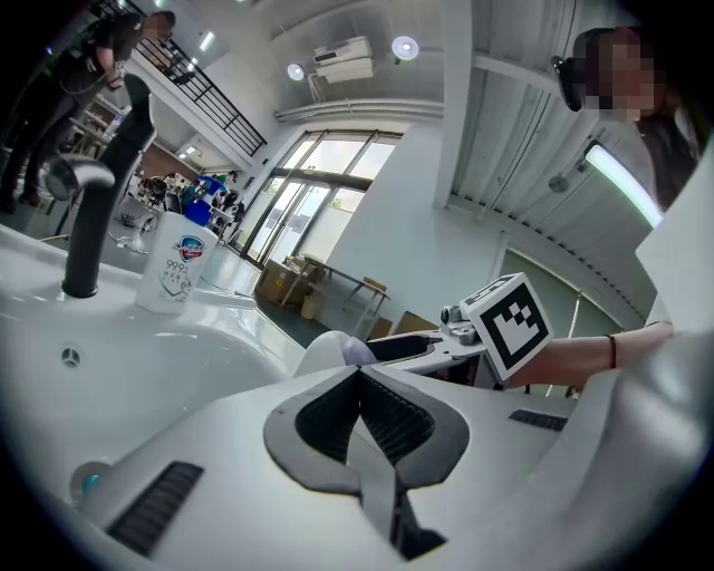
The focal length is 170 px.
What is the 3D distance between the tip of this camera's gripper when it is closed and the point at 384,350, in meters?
0.12

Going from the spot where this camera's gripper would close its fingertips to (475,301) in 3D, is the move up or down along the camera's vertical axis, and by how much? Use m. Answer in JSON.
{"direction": "up", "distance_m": 0.036}

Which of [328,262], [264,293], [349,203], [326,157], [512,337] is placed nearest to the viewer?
[512,337]

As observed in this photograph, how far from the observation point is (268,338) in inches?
9.57

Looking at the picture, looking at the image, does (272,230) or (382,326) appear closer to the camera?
(382,326)

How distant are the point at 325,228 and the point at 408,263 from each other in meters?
1.81

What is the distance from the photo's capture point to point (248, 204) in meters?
3.90

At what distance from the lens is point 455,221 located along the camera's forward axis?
2209mm

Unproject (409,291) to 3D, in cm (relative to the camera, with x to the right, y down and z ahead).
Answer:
(69.2, 12.2, 223.5)

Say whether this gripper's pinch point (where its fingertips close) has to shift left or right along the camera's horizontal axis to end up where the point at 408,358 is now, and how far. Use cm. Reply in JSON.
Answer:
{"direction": "right", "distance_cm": 3.7}

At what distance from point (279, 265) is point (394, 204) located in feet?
6.36

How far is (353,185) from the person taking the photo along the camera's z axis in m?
3.12

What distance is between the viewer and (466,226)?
2152 millimetres

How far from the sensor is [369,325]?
6.935 ft

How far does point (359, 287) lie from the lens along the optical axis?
197.7 cm

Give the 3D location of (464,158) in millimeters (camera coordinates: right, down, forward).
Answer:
(1266, -1487, 1557)

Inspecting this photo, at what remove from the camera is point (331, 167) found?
3483 millimetres

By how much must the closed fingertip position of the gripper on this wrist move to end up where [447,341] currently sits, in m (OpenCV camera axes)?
(0.080, 0.005, 0.041)

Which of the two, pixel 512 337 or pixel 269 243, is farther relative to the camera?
pixel 269 243

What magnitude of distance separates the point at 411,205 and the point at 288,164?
3858 millimetres

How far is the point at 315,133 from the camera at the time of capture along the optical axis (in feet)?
13.24

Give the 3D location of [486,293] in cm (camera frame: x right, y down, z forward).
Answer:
(12.0, 1.1, 13.6)

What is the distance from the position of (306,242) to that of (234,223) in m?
2.40

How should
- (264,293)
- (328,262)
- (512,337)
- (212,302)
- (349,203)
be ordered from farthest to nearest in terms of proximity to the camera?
(349,203) > (328,262) > (264,293) > (212,302) > (512,337)

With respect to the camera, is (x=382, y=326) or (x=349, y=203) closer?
(x=382, y=326)

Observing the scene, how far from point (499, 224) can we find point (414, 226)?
1264 millimetres

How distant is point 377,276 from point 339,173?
262.1 cm
